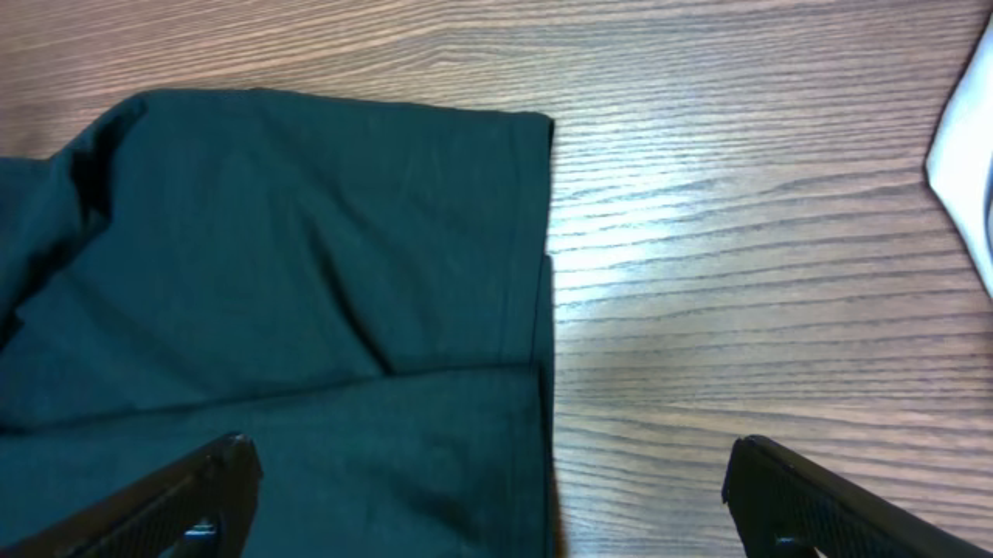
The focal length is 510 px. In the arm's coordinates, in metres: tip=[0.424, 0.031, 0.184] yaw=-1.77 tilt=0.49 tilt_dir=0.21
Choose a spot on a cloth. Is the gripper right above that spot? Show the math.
Cloth: at (959, 157)
Where the gripper would land: (564, 345)
Offset right in the image ≈ 0.183 m
Offset up in the image ≈ 0.093 m
Image right, in the arm's axes = (cos(yaw), sin(yaw)) = (cos(-1.77), sin(-1.77)) = (-0.198, -0.980)
Image up, in the arm's axes = (-sin(yaw), cos(yaw)) = (0.980, -0.198)
Move = offset right * image right + offset up * image up = 0.183 * (-0.198, -0.980) + 0.093 * (0.980, -0.198) = (0.055, -0.198) m
New position = tip + move = (0.424, 0.031) + (0.055, -0.198) = (0.479, -0.167) m
Length of the move = sqrt(0.055^2 + (-0.198)^2) = 0.205 m
Lined up (within 0.02 m)? 0.205 >= 0.02, so no
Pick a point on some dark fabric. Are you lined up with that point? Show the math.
Dark fabric: at (276, 268)
Where the gripper would land: (564, 345)
Offset right in the image ≈ -0.183 m
Offset up in the image ≈ 0.044 m
Image right, in the arm's axes = (cos(yaw), sin(yaw)) = (cos(-1.77), sin(-1.77)) = (-0.198, -0.980)
Image up, in the arm's axes = (-sin(yaw), cos(yaw)) = (0.980, -0.198)
Move = offset right * image right + offset up * image up = -0.183 * (-0.198, -0.980) + 0.044 * (0.980, -0.198) = (0.079, 0.171) m
New position = tip + move = (0.424, 0.031) + (0.079, 0.171) = (0.503, 0.202) m
Length of the move = sqrt(0.079^2 + 0.171^2) = 0.188 m
Lined up (within 0.02 m)? 0.188 >= 0.02, so no
